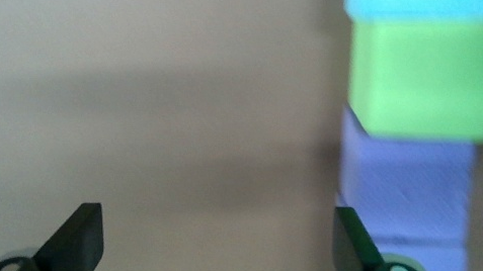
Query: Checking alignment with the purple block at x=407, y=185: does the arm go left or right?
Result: Right.
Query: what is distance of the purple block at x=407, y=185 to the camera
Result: Around 20.7cm.
